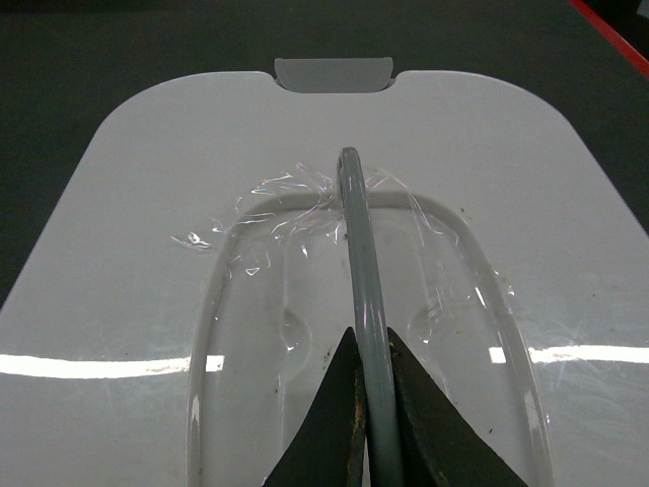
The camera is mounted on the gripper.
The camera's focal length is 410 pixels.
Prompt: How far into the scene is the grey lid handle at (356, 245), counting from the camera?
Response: 0.095 m

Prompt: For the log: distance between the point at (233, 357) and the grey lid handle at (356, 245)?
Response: 0.056 m

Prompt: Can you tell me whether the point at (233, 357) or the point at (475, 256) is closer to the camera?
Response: The point at (233, 357)

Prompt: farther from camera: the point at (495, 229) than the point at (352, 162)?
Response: Yes

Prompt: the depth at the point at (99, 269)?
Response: 0.139 m

